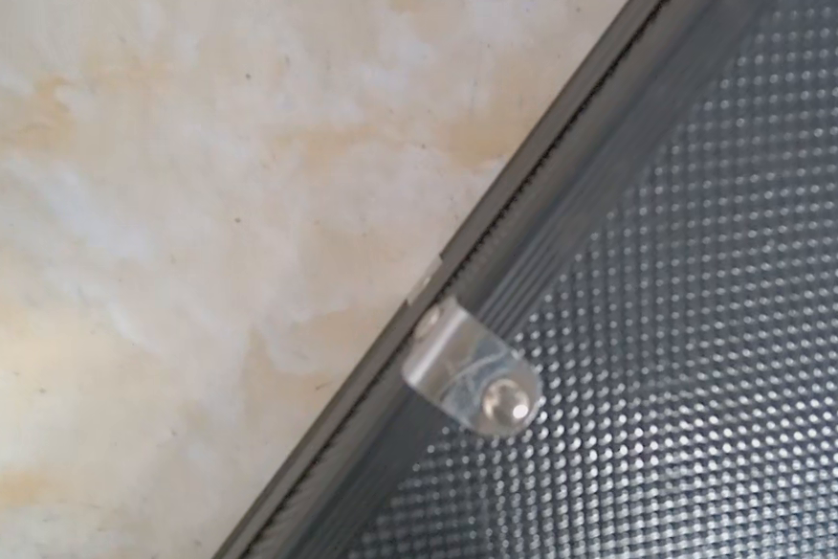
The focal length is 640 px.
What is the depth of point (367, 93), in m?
0.125
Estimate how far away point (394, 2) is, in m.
0.121
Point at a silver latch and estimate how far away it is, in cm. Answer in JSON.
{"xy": [460, 366], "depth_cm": 7.8}
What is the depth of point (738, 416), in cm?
8.6
